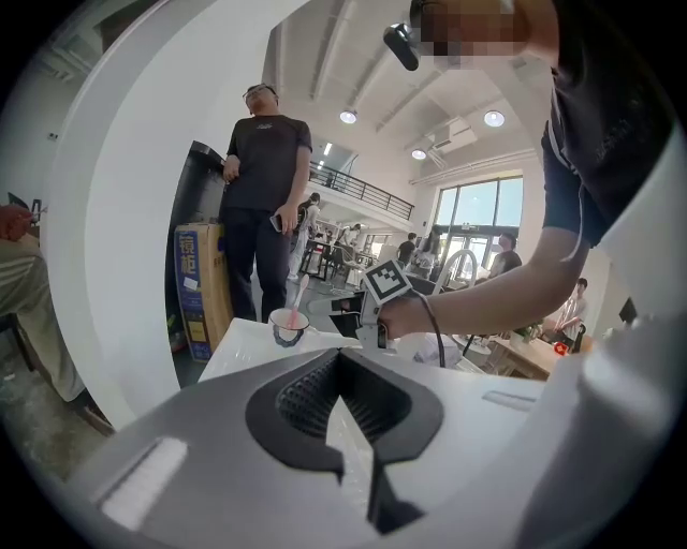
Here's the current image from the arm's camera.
Report the point-to-point distance between point [483, 224] and point [456, 224]. Report lengths in m. 0.97 m.
Does point [456, 224] fall at a range of less than 6.4 m from the camera? Yes.
Out of point [447, 252] and point [373, 233], which one is the farther away? Point [373, 233].
Tell me how far into the scene point [256, 358] sits, measured from the camera. Report lengths in m. 0.26 m.
Check whether the distance from the camera to point [367, 332] is below 0.4 m. Yes.
Tell me how far into the scene point [449, 189] sits, measured from the camera. Report lengths in m. 5.02 m.
